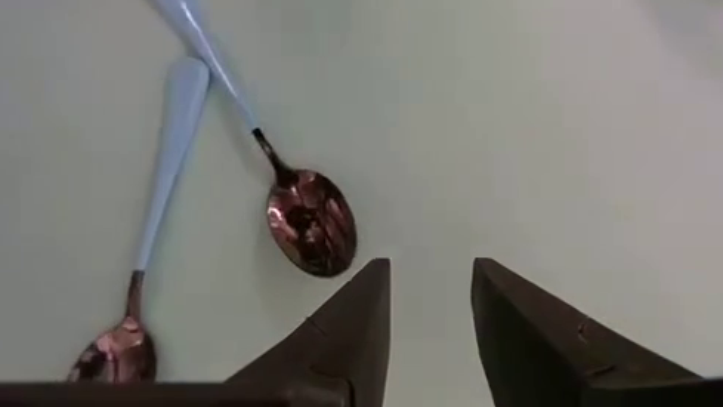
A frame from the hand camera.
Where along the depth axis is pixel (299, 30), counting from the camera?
23.2 cm.

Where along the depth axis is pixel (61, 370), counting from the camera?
21.5 cm.

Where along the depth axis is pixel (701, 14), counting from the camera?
22.6 cm.

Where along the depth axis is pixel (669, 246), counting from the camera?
21.0 cm.

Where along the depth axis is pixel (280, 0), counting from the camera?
23.4 cm.

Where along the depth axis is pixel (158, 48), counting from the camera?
23.3 cm.

